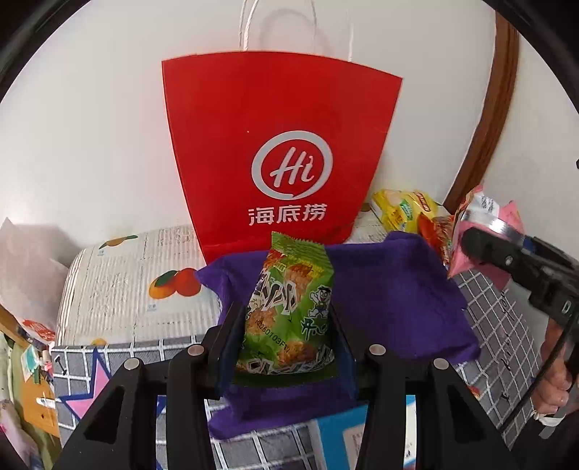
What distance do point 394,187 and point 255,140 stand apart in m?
0.399

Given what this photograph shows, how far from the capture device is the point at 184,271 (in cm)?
30.4

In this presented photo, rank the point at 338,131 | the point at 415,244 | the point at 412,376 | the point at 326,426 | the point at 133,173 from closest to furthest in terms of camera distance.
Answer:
the point at 412,376 → the point at 326,426 → the point at 338,131 → the point at 133,173 → the point at 415,244

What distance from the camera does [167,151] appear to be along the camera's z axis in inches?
10.40

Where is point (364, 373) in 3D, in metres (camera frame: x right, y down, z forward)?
(0.029, 0.045, 0.069)

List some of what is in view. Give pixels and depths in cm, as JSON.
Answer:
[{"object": "red paper bag", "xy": [279, 145], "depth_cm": 18.9}, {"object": "fruit-print pillow", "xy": [126, 285], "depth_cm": 27.3}, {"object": "purple cloth", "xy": [397, 300], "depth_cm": 29.5}, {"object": "green snack packet", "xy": [289, 307], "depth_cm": 9.8}]

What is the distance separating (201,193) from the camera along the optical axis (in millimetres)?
210

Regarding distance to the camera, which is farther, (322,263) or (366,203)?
(366,203)

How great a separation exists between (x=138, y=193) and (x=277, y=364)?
0.339 metres

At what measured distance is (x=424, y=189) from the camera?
49.6cm

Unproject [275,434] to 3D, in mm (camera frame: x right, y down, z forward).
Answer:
(-11, 193, 176)

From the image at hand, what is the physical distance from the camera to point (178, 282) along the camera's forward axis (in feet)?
0.950

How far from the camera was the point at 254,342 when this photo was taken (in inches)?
3.82

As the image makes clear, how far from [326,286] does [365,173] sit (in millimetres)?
197

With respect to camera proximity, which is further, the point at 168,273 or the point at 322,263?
the point at 168,273

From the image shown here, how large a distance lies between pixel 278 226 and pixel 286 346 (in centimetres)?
20.0

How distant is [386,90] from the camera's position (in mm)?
162

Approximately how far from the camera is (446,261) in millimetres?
313
